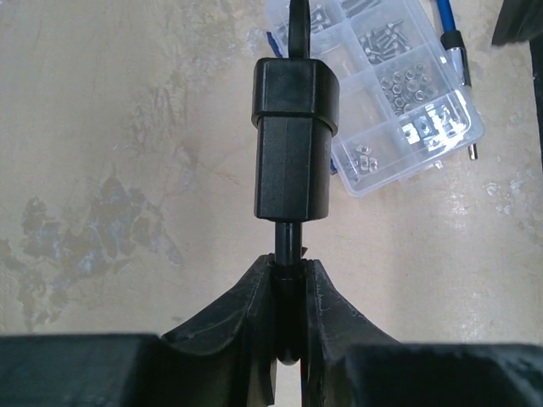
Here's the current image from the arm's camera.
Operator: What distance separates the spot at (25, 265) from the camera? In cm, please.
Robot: ~39.7 centimetres
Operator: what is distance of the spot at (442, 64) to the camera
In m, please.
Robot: ~0.321 metres
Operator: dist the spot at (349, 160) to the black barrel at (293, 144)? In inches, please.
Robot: ~8.7 inches
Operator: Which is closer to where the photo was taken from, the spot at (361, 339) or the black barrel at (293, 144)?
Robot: the spot at (361, 339)
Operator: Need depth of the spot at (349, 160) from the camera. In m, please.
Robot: ~0.322 metres
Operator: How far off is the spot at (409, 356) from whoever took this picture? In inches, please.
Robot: ~1.2 inches
